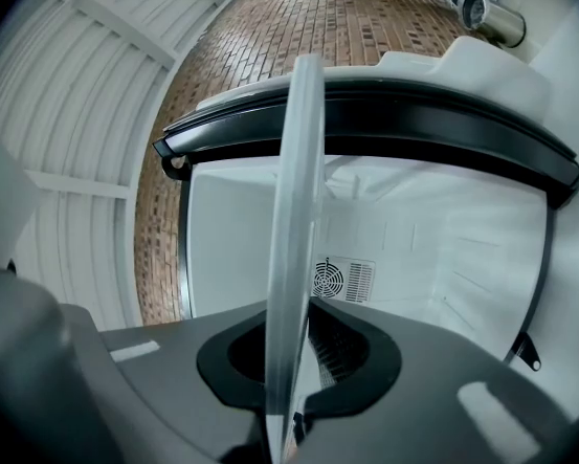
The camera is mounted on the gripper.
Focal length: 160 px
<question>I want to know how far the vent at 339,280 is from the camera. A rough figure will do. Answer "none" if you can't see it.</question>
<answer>approx. 326 millimeters</answer>
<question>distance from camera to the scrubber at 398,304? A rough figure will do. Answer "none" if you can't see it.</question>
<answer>none</answer>
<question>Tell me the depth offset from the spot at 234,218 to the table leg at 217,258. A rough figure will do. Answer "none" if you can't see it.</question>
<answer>none</answer>
